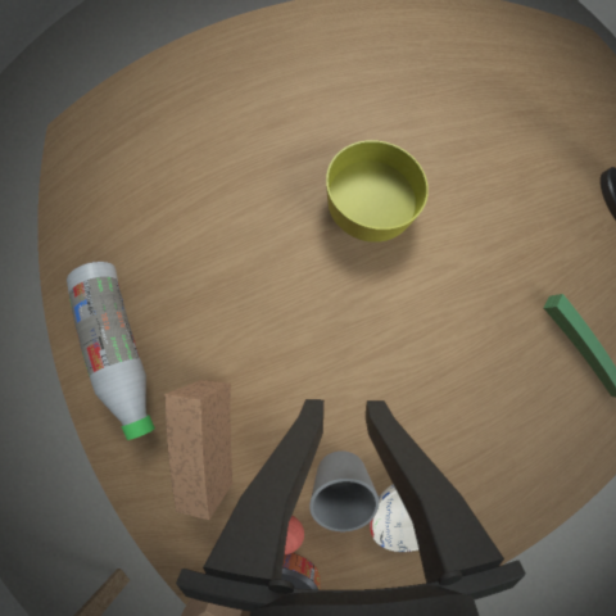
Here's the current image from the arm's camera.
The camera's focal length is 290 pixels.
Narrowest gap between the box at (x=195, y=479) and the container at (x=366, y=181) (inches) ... 6
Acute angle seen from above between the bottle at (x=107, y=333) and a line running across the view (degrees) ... 67
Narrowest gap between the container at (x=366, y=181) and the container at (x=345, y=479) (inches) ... 7
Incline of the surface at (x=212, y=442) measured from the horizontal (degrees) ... 90
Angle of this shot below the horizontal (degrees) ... 85
